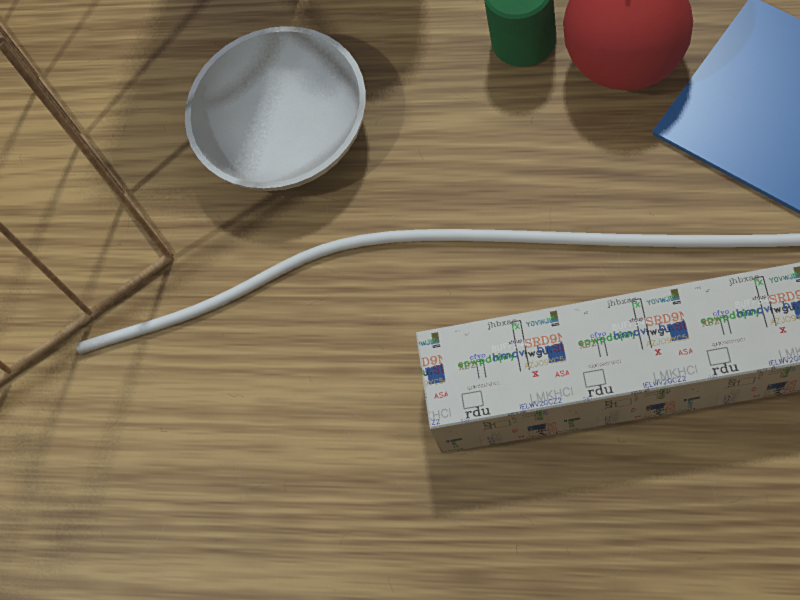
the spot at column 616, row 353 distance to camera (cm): 55
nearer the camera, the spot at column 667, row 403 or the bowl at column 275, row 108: spot at column 667, row 403
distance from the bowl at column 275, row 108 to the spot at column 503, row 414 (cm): 22
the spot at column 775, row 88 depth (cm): 63
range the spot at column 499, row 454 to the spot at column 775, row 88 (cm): 22
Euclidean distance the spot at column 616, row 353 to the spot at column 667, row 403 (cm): 4
